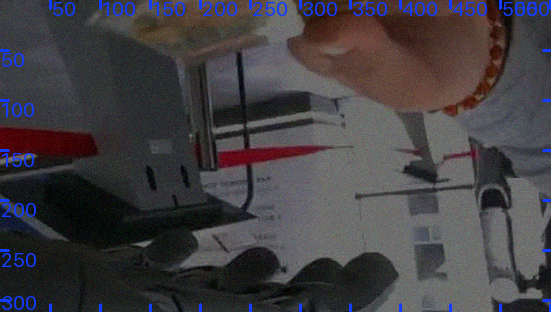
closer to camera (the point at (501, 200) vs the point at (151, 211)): the point at (151, 211)
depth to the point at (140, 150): 39.9 in
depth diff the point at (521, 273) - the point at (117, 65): 30.4 in
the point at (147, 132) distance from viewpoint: 41.0 in
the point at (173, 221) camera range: 40.8 in
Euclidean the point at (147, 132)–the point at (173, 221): 7.3 in
